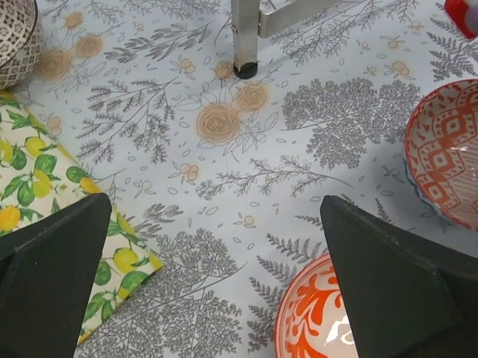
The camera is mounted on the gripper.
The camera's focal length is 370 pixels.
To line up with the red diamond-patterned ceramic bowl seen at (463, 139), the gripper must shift right.
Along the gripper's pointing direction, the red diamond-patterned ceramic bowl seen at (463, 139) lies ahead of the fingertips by 4.9 in.
